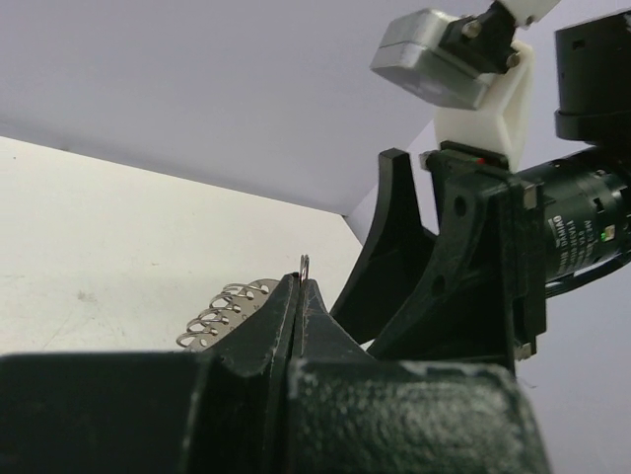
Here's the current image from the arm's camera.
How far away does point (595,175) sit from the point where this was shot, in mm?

175 mm

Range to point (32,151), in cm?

51.2 cm

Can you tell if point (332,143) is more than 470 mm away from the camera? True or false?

True

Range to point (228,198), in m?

0.722 m

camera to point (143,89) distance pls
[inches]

22.0 in

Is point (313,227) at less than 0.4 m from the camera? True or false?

False

